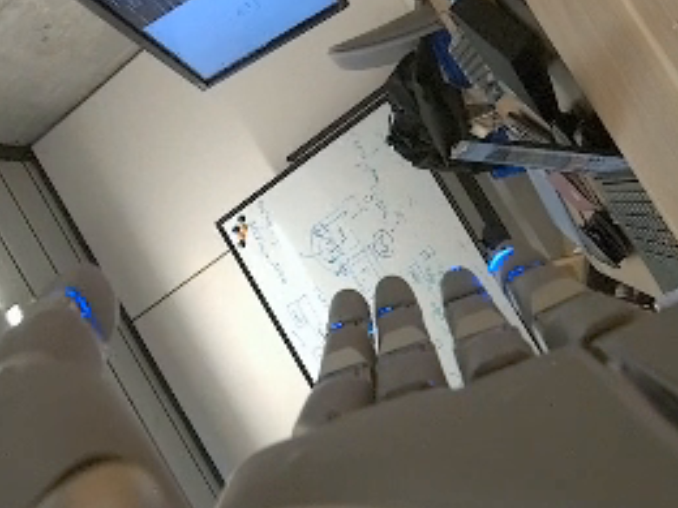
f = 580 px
Prompt: What's the extra depth of the spot at column 243, row 95 beyond the spot at column 238, row 1? Measure in m. Format: JSON
Response: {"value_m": 1.30}

Prompt: Of the two, the spot at column 277, row 243 and the spot at column 671, row 277, which is closest to the camera? Format: JSON
Response: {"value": "spot at column 671, row 277"}

Prompt: Compute the depth of the spot at column 48, row 157 in camera coordinates. Measure in m. Format: JSON
Response: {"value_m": 2.49}

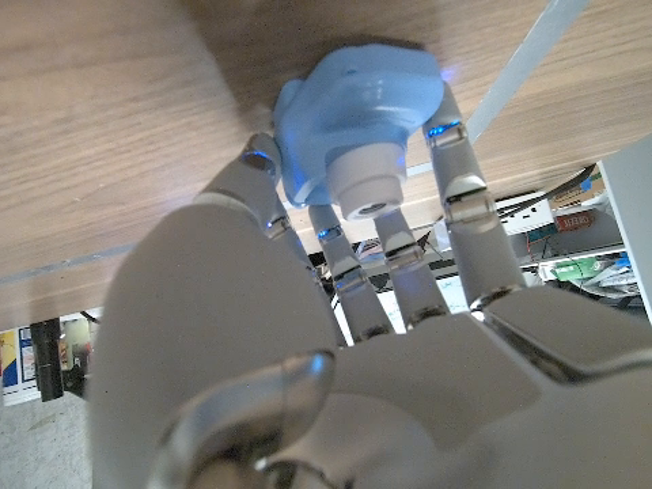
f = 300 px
Prompt: Of the two, the spot at column 510, row 31 and the spot at column 69, row 405, which is closest to the camera? Format: JSON
Response: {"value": "spot at column 510, row 31"}

Prompt: Compute the depth of the spot at column 357, row 114 in camera coordinates. Measure in m. Format: JSON
Response: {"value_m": 0.11}

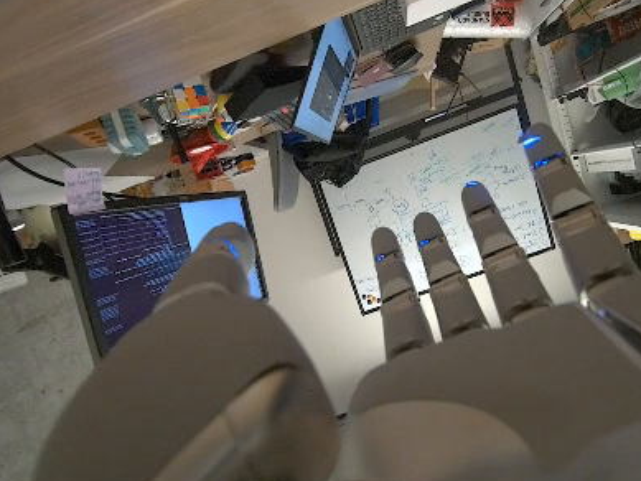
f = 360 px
Prompt: Of the two, the spot at column 521, row 188 and the spot at column 51, row 78, which is closest to the camera? Format: JSON
Response: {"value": "spot at column 51, row 78"}

Prompt: Compute the depth of the spot at column 327, row 322 in camera coordinates. Measure in m. Format: JSON
Response: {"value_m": 2.45}

